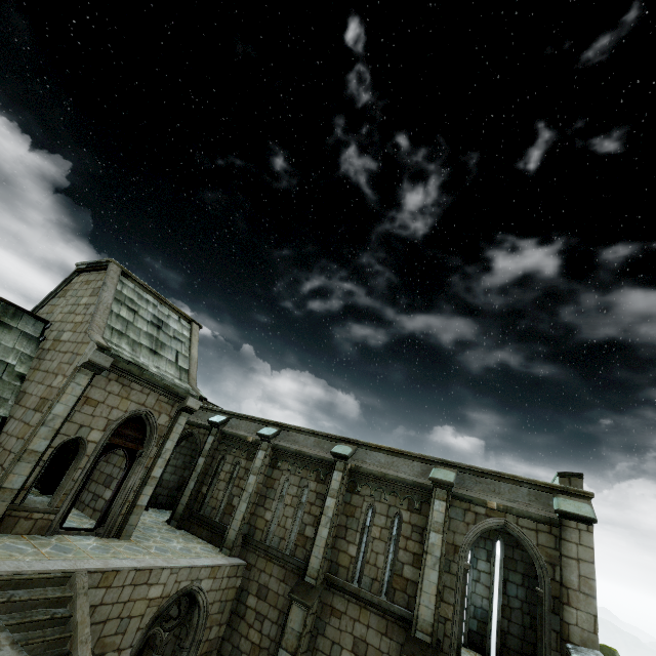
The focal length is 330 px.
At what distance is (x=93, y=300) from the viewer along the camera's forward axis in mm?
11195

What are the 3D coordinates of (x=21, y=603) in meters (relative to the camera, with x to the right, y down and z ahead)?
(-6.00, 5.38, 6.41)

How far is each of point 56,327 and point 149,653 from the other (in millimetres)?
12379

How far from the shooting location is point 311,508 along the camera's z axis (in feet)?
40.9

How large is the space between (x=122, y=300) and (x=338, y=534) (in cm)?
1137

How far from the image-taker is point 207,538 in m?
13.5

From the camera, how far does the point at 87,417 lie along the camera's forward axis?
9.58 metres

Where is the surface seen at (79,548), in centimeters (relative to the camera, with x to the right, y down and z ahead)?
(-657, 584, 867)

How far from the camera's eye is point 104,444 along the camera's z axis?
997 cm

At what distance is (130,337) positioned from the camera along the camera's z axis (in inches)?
446

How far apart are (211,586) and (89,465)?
568cm

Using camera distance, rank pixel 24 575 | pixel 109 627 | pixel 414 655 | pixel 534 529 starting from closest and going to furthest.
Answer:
1. pixel 24 575
2. pixel 109 627
3. pixel 414 655
4. pixel 534 529

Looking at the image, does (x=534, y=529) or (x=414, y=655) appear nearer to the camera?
(x=414, y=655)

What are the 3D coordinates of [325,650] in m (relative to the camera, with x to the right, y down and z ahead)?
(-0.08, 9.87, 10.05)

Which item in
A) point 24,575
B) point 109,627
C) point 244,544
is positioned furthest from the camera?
point 244,544

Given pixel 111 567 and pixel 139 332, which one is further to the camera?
pixel 139 332

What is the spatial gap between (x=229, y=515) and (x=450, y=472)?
30.2 ft

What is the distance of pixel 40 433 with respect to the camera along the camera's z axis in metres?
8.52

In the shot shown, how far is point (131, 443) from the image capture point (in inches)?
426

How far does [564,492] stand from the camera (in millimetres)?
9578

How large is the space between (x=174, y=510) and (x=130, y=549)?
4872mm

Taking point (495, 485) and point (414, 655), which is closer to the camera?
point (414, 655)

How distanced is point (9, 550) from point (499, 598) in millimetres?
14286
